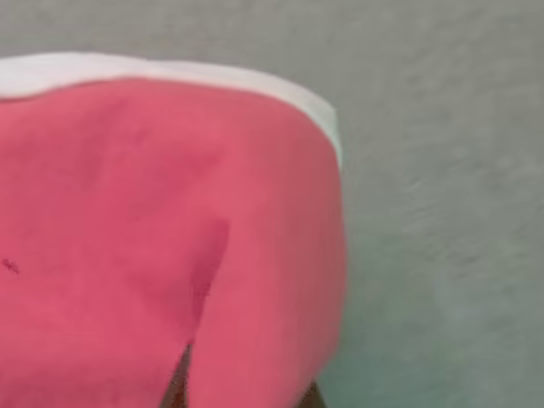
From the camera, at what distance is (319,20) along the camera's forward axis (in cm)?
20.4

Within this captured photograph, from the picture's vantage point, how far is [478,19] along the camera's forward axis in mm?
211

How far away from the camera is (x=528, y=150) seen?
188 millimetres

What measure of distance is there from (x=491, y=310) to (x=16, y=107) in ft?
0.426

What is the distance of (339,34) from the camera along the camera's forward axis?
202 mm

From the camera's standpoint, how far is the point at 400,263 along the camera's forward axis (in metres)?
0.166

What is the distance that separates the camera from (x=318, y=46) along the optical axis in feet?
0.653

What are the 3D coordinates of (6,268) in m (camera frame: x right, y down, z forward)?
(-0.064, 0.015, 0.154)

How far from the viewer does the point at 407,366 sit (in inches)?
6.04

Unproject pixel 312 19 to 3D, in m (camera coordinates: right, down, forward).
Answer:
(0.012, -0.053, 0.204)

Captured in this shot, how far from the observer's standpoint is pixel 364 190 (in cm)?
17.6

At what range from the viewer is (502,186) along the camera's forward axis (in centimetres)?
18.1

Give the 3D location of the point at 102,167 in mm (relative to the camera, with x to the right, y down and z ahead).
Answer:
(-40, -8, 153)
